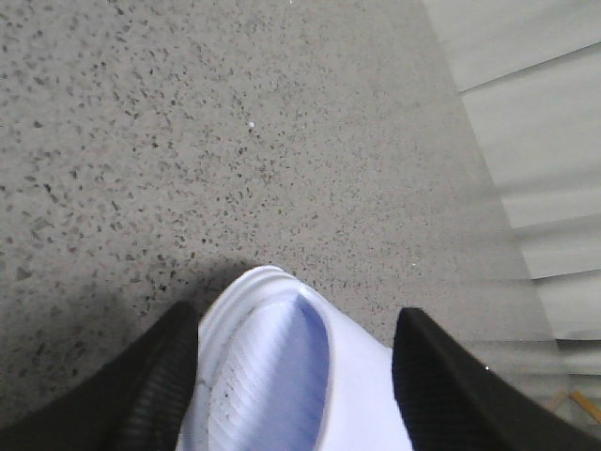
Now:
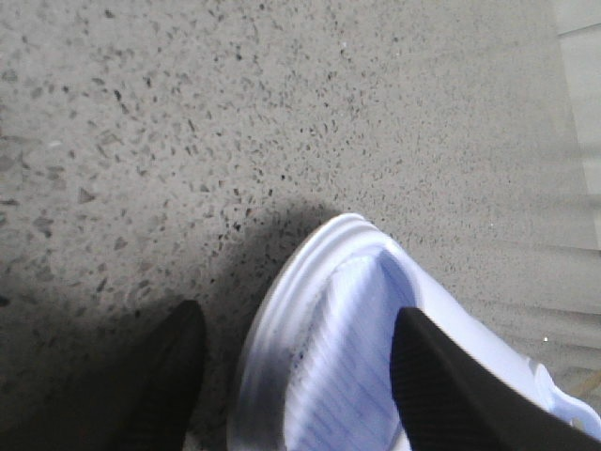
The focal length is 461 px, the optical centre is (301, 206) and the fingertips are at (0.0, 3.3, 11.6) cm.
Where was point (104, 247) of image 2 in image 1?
[41, 316]
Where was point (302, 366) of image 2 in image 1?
[228, 403]
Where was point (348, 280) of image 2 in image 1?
[268, 323]
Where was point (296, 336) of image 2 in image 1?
[213, 374]
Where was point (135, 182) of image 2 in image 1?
[66, 258]
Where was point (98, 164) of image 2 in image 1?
[32, 246]
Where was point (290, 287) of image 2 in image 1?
[208, 333]
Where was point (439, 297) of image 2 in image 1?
[356, 335]
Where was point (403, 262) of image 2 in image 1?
[316, 305]
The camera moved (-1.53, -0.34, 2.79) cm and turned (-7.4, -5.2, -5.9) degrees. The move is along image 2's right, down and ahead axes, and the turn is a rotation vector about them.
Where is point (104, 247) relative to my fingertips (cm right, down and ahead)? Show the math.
In image 1: (41, 316)
Lens distortion: small
Without the rotation = (41, 316) rotated by (7.4, 5.2, 5.9) degrees = (91, 228)
Disparity in y = 228 - 247 = -19 px
Pixels from centre = 228 - 206 = 22 px
Depth = (focal length * move down - pixels from centre * move ahead) / disparity = (461 * (-0.34) - 22 * 2.79) / (-19) = (-156.74 - 61.38) / (-19) = -218.12 / (-19) = 11.5 cm
Right of the camera = (x - centre x) * depth / focal length = (104 - 301) * 11.5 / 461 = -4.9 cm
Down from the camera = (y - centre y) * depth / focal length = (247 - 206) * 11.5 / 461 = 1.0 cm
Offset = (right, down, depth) - fingertips = (-4.9, 1.0, 11.5) - (0.0, 3.3, 11.6) = (-4.9, -2.3, -0.1) cm
Between the fingers? no
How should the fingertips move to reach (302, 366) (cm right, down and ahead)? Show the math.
In image 1: (228, 403)
Lens distortion: small
Without the rotation = (228, 403) rotated by (7.4, 5.2, 5.9) degrees = (257, 328)
Disparity in x = 257 - 302 = -45 px
Pixels from centre = 257 - 301 = -44 px
Depth = (focal length * move right - pixels from centre * move ahead) / disparity = (461 * (-1.53) - (-44) * 2.79) / (-45) = (-705.33 - (-122.76)) / (-45) = -582.57 / (-45) = 12.9 cm
Right of the camera = (x - centre x) * depth / focal length = (302 - 301) * 12.9 / 461 = 0.0 cm
Down from the camera = (y - centre y) * depth / focal length = (366 - 206) * 12.9 / 461 = 4.5 cm
Offset = (right, down, depth) - fingertips = (0.0, 4.5, 12.9) - (0.0, 3.3, 11.6) = (0.0, 1.2, 1.3) cm
Between the fingers? maybe
